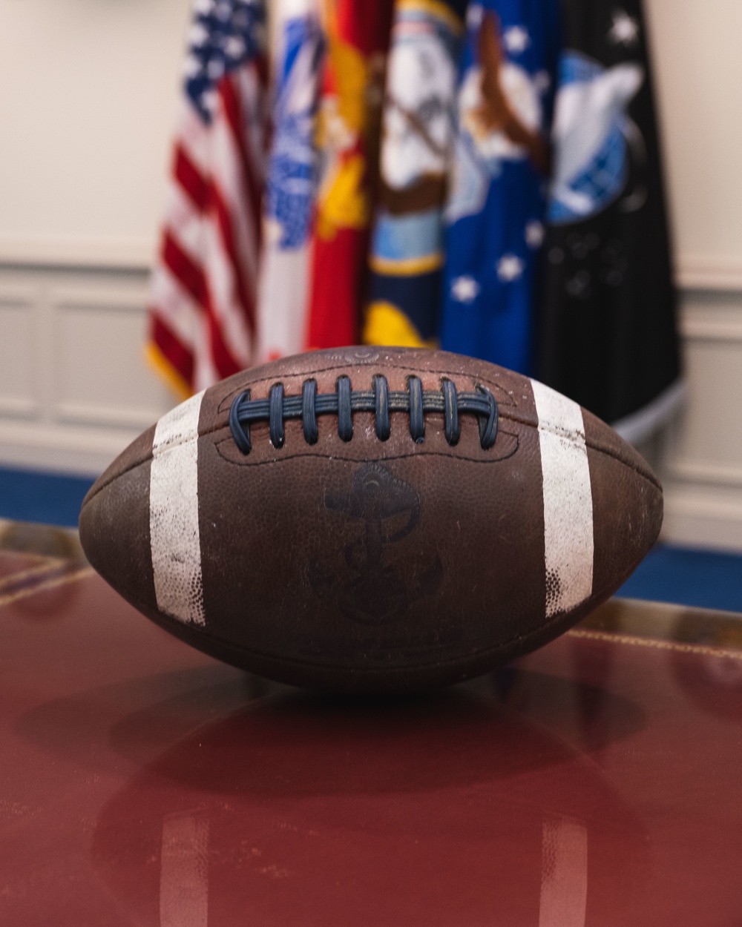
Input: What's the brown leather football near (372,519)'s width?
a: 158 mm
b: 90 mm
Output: a
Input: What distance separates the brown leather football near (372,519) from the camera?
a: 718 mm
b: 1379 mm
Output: a
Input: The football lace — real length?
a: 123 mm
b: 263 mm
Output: a
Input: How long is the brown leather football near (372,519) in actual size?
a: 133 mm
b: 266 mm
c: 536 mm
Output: b
